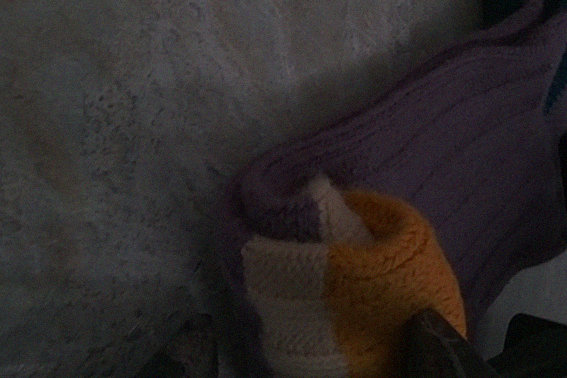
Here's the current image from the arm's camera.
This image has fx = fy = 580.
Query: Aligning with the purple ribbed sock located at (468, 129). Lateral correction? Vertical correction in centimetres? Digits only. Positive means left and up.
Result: (-3.7, +1.4)
